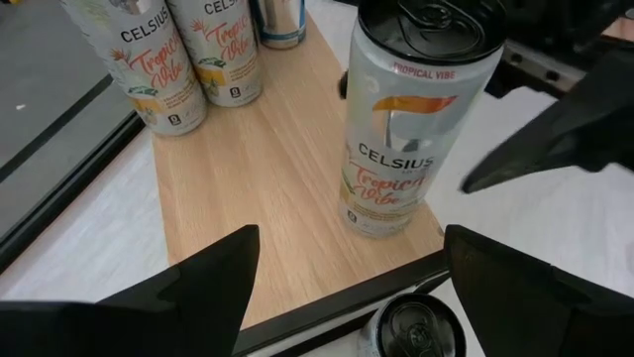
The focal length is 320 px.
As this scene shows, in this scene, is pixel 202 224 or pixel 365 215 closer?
pixel 365 215

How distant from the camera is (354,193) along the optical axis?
0.19 meters

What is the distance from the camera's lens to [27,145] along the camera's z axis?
150.2 centimetres

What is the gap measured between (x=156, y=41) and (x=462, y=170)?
38.8cm

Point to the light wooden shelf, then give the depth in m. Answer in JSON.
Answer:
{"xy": [267, 158], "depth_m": 0.275}

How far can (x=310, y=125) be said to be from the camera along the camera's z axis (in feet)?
0.96

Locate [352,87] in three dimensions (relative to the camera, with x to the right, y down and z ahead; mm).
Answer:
(13, -38, 128)

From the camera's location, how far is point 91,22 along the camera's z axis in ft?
0.62

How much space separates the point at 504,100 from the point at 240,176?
44.7 cm

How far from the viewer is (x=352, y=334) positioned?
33.4cm

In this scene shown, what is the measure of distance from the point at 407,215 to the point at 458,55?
11.6 cm

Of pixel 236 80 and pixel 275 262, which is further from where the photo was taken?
pixel 236 80

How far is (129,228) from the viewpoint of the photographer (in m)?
0.40

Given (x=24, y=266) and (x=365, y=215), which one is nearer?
(x=365, y=215)

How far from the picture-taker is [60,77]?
1748mm

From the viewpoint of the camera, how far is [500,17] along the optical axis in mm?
110

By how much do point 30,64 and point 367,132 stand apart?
2.44m

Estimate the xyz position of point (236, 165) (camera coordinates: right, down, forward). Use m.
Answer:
(-0.071, -0.014, 0.272)
